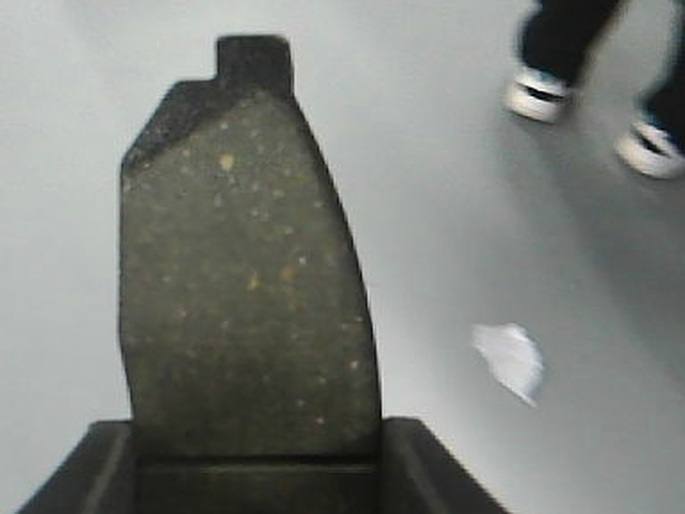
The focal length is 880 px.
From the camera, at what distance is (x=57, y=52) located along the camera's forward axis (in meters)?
1.624

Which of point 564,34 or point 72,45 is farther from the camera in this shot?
point 72,45

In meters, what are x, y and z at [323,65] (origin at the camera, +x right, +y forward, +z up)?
(-0.036, 1.648, 0.358)

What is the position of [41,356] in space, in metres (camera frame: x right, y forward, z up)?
(-0.437, 1.246, -0.145)

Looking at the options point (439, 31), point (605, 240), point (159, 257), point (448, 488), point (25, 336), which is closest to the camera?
point (448, 488)

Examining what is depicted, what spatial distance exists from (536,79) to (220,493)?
151.0cm

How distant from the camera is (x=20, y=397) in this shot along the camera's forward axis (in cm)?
120.6

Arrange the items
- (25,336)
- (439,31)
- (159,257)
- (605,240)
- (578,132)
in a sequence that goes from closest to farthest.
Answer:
(159,257) < (25,336) < (605,240) < (578,132) < (439,31)

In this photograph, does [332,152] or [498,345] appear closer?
[498,345]

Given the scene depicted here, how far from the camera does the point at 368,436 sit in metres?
0.120

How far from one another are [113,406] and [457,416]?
47.8 centimetres

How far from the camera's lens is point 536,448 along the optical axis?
1221 mm

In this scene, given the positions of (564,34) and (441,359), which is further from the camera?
(564,34)

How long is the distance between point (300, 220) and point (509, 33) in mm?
1692

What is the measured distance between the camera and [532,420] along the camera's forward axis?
124.6 cm

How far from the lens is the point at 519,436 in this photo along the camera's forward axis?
4.035 ft

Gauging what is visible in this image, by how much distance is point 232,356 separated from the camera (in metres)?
0.120

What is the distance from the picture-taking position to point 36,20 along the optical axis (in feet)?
5.494

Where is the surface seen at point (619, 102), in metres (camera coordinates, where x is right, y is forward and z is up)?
(0.488, 1.631, 0.274)

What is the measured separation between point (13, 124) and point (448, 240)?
0.781 metres

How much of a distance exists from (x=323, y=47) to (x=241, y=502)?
5.303ft

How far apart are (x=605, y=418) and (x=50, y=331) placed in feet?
2.619

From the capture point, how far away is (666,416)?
126.4 cm
